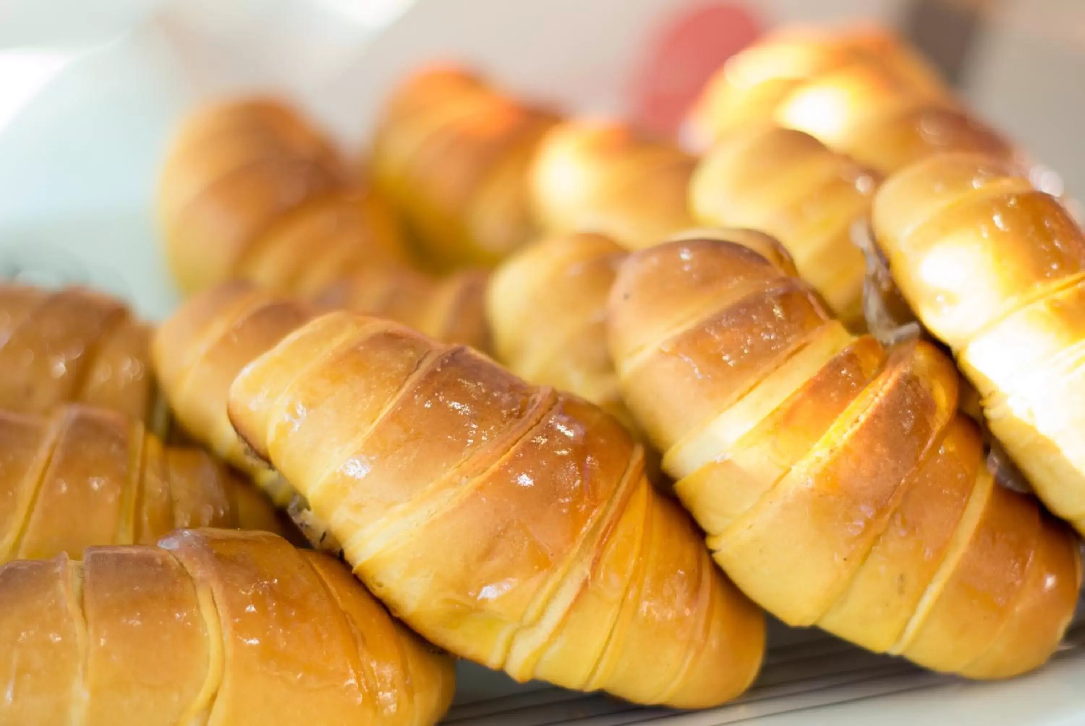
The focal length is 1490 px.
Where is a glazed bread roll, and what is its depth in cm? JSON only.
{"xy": [495, 515], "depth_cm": 28.4}
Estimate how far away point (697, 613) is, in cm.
30.1
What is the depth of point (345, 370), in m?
0.295
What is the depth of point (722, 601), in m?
0.307
